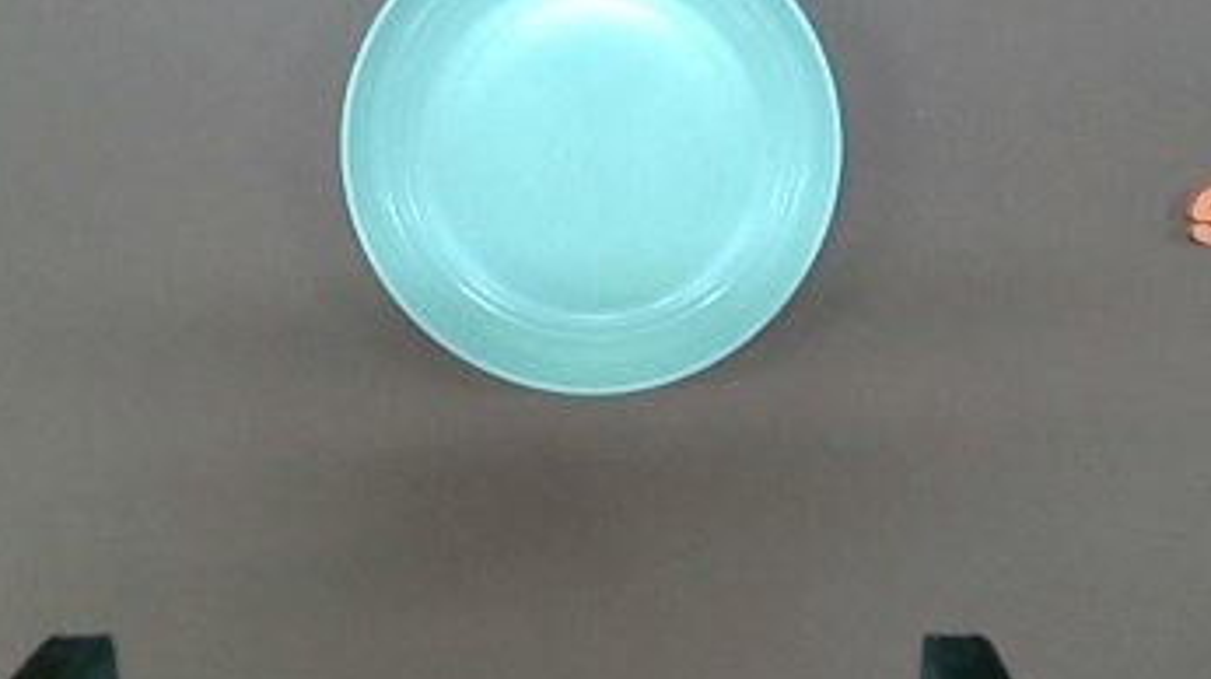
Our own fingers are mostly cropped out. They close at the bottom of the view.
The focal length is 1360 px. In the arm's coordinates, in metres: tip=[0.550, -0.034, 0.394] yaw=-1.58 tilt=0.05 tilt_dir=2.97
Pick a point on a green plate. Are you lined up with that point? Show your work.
Green plate: pixel (593, 103)
Spot straight below the gripper: (592, 172)
Error right in the picture ≈ 0.001 m
Error up in the picture ≈ 0.028 m
Picture right, in the arm's axes = (cos(yaw), sin(yaw)) = (cos(-1.58), sin(-1.58)) = (-0.009, -1.000)
Picture up, in the arm's axes = (-sin(yaw), cos(yaw)) = (1.000, -0.009)
Move = error right × picture right + error up × picture up = 0.001 × (-0.009, -1.000) + 0.028 × (1.000, -0.009) = (0.028, -0.001) m
New position = tip + move = (0.550, -0.034) + (0.028, -0.001) = (0.578, -0.035) m
Length of the move = √(0.028² + (-0.001)²) = 0.028 m
Lined up (within 0.02 m)? 0.028 ≥ 0.02, so no
